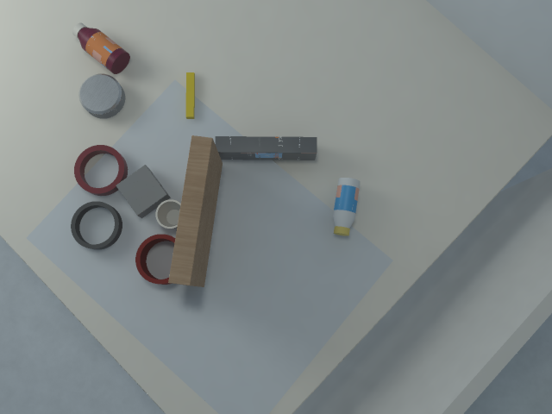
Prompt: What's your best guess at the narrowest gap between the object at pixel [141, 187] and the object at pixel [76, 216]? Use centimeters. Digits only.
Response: 3

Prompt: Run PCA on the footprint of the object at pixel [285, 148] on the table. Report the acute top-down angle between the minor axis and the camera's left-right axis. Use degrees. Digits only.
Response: 90

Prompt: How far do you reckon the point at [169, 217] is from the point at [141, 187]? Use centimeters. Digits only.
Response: 8

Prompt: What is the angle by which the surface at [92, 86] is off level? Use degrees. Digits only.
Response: 0

